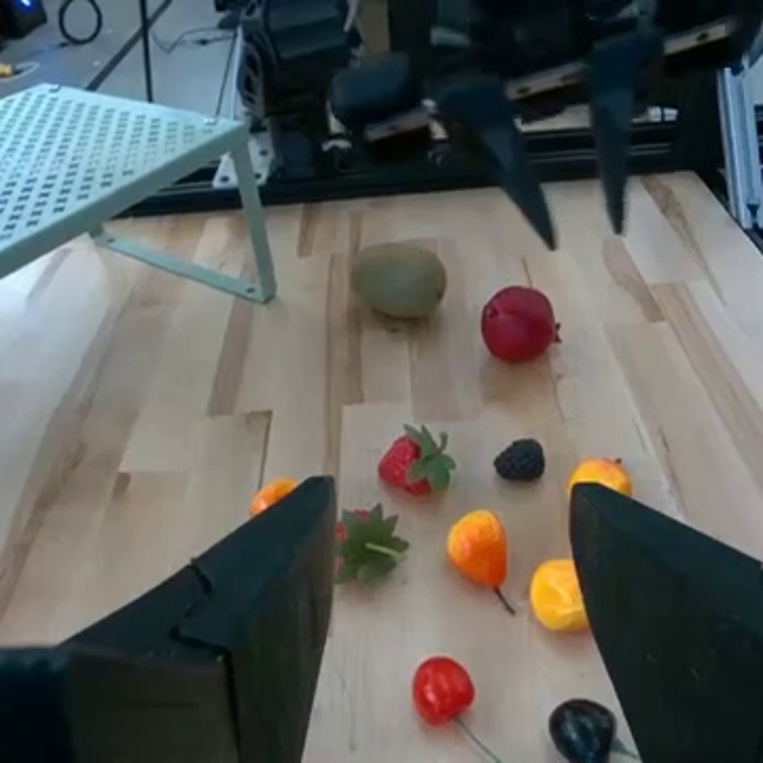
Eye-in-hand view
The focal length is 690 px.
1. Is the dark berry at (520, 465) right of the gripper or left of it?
I'm going with right.
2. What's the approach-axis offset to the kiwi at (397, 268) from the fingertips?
Around 0.371 meters forward.
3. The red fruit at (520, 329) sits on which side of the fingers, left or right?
I'd say right.
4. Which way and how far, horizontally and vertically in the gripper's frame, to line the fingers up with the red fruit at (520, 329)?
In the tool frame, pointing the fingers straight at the red fruit at (520, 329) calls for a shift of 0.068 meters right and 0.055 meters down.
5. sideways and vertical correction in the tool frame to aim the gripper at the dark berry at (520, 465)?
The gripper should go 0.057 meters right and 0.107 meters down.
